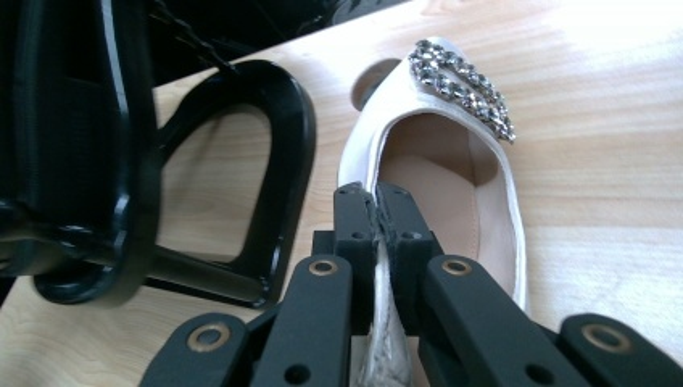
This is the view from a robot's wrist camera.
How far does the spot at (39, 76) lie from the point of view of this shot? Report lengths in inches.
I'd estimate 5.9 in.
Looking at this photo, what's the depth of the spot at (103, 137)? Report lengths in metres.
Approximately 0.167 m.
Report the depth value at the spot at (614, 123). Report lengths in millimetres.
Around 168 mm.
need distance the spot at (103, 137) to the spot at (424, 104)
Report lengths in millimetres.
It comes to 149 mm.
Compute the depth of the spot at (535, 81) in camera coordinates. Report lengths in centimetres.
About 19.9 cm from the camera.
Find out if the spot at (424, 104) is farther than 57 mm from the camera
Yes
